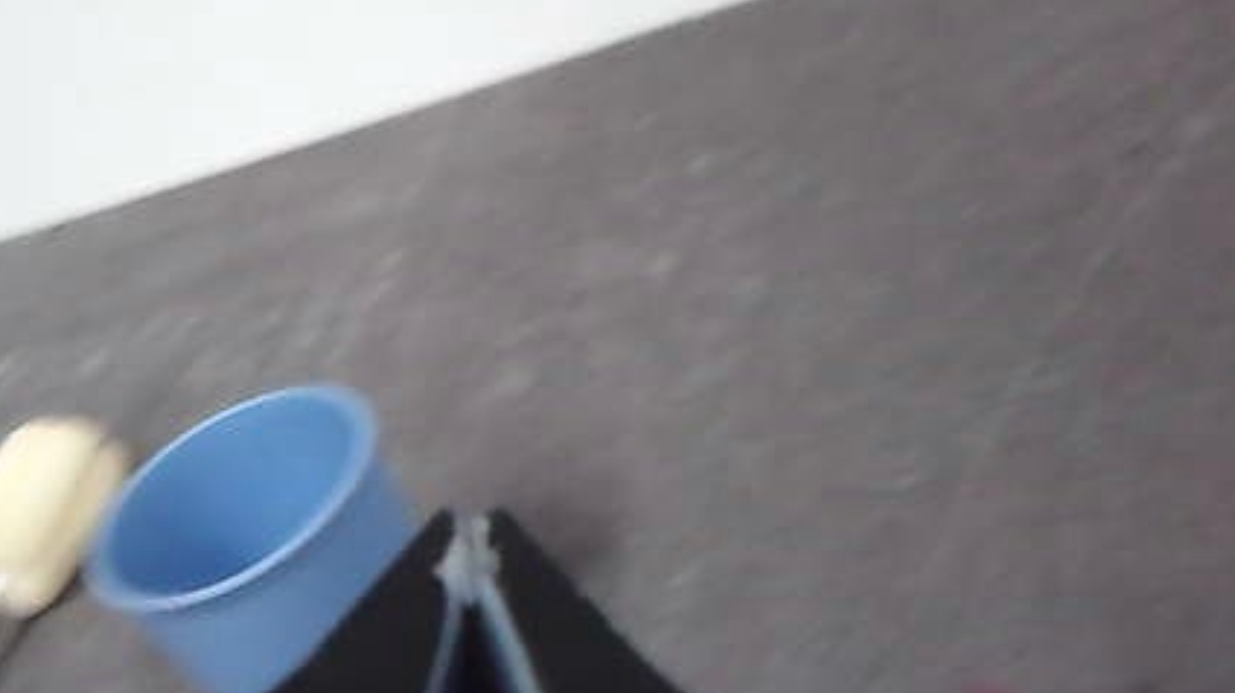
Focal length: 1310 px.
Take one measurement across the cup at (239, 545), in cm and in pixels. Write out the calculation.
Real span ≈ 8.0 cm
Edge pixels: (153, 639), (368, 406)
Span in pixels = √((368 - 153)² + (639 - 406)²) = 317 px
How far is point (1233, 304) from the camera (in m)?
0.408
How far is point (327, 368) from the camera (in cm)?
60.3
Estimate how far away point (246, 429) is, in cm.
37.6
